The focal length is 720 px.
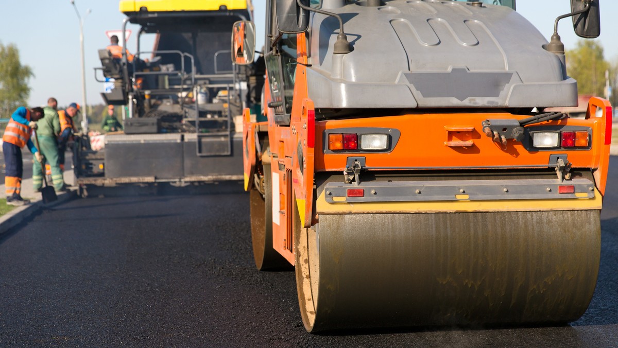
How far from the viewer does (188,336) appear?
4223mm

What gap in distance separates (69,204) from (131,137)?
4.93ft

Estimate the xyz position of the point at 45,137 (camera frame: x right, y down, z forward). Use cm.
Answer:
(-471, -66, 1289)

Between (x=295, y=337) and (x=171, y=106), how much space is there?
8.86 m

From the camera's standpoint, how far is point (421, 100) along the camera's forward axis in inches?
150

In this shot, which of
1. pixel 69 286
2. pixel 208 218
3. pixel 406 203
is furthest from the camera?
pixel 208 218

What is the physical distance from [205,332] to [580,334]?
215 cm

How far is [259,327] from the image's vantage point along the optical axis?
4.42m

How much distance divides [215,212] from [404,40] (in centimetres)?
642

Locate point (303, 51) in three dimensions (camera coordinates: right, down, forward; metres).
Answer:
(-0.03, -0.72, 4.25)

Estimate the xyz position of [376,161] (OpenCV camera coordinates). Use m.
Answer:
(0.35, -0.06, 3.69)

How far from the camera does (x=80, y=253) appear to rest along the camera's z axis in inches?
282

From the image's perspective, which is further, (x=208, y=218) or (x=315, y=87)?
(x=208, y=218)

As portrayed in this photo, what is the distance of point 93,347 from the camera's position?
408 centimetres

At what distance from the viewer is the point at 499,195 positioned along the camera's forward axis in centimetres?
369

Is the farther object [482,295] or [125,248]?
[125,248]

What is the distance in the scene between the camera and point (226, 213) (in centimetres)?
998

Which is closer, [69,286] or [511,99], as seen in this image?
[511,99]

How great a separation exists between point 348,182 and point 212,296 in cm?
203

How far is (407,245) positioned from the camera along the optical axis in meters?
3.69

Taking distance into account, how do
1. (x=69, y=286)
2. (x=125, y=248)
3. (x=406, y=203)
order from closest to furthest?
(x=406, y=203)
(x=69, y=286)
(x=125, y=248)

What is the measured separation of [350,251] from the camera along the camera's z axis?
3.68 meters

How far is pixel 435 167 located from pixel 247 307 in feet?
6.08
